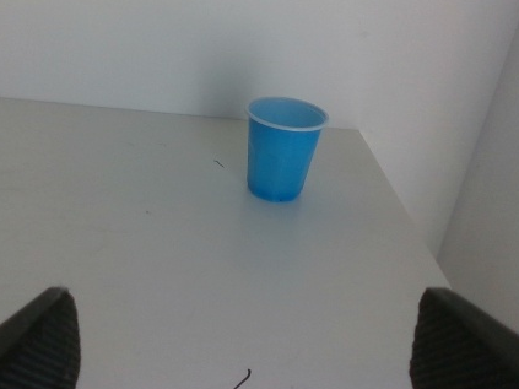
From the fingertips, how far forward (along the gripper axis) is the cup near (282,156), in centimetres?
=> Looks like 34.4 centimetres.
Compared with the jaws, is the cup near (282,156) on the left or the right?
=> Right, as far as I can tell.
